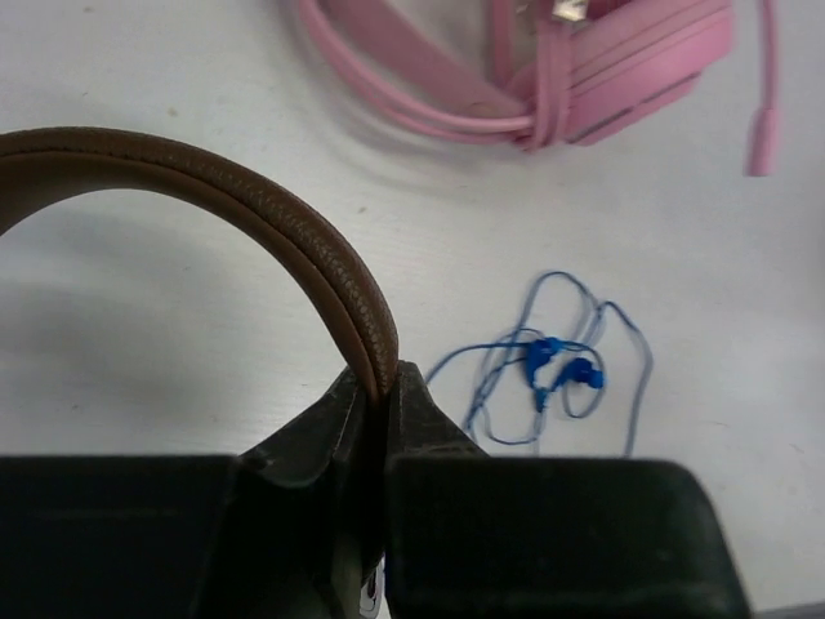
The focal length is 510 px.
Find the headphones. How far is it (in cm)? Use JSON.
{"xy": [616, 61], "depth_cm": 21.1}
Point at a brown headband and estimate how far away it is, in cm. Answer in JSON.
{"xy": [49, 167], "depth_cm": 11.2}
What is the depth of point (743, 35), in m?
0.380
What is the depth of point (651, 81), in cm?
21.4
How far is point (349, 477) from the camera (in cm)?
8.4
